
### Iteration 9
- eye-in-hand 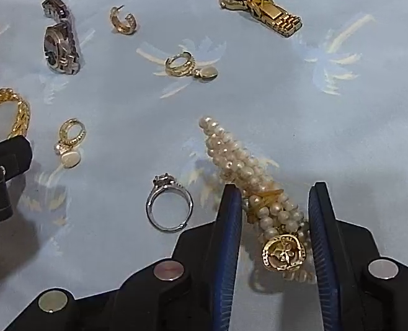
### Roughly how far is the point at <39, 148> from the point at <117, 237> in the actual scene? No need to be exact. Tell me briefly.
Roughly 7 cm in a straight line.

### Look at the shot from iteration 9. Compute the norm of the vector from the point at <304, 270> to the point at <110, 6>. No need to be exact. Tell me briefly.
approx 20 cm


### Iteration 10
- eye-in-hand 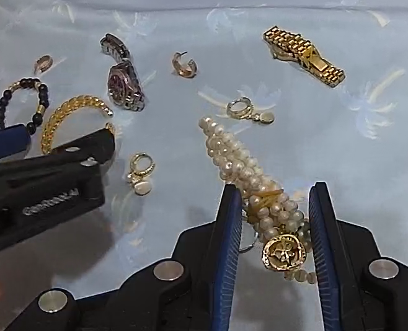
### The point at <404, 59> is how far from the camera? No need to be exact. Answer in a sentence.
Its depth is about 21 cm.


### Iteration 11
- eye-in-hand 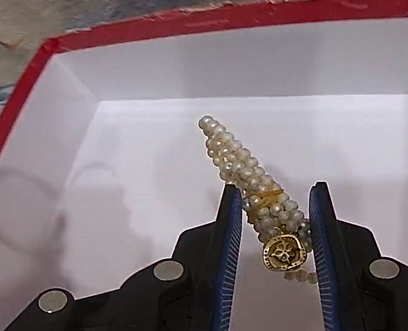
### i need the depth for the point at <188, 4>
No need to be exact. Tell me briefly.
30 cm, roughly.

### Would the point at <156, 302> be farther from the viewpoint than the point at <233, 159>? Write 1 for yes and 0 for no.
0

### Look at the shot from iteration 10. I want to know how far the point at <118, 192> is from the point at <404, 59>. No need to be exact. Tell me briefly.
~19 cm

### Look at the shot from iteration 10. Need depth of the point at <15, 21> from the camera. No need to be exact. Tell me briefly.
Maybe 37 cm.


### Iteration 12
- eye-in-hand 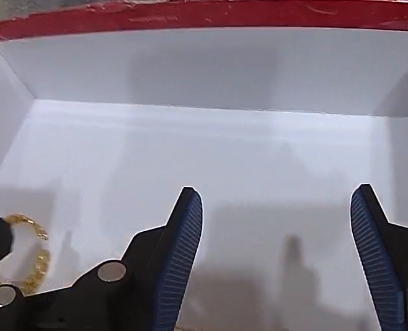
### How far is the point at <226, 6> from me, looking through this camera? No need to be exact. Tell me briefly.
Roughly 18 cm.

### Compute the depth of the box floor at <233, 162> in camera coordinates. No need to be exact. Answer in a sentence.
I'd say 23 cm.


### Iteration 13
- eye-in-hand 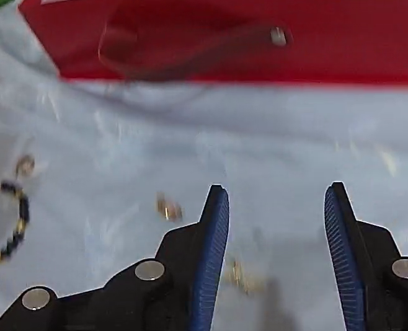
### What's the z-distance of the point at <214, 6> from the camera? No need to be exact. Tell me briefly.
Approximately 23 cm.

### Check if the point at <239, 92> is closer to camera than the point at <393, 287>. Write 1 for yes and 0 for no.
0

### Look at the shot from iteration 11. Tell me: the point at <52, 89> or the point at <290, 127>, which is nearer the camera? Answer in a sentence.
The nearer one is the point at <290, 127>.

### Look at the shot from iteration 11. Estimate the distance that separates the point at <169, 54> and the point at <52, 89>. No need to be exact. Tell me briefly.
Around 12 cm, point to point.

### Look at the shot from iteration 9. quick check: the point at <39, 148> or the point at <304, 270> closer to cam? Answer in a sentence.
I'd say the point at <304, 270>.

